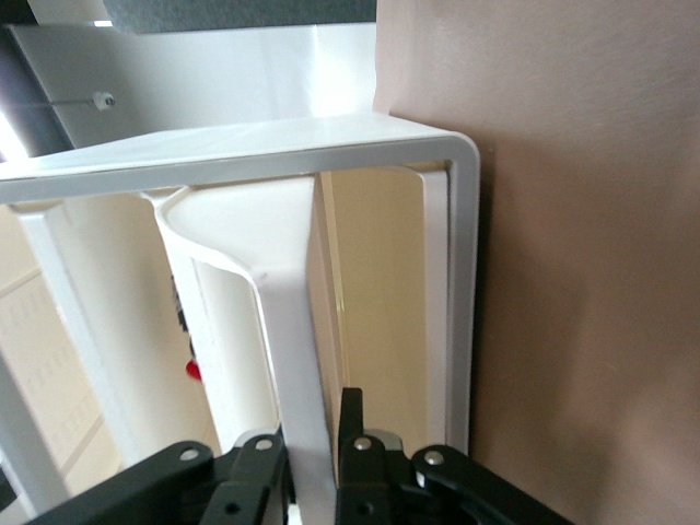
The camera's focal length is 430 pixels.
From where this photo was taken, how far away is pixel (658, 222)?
The depth is 4.1 inches.
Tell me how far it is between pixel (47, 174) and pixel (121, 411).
Somewhere around 5.6 inches.
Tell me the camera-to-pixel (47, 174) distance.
7.8 inches.
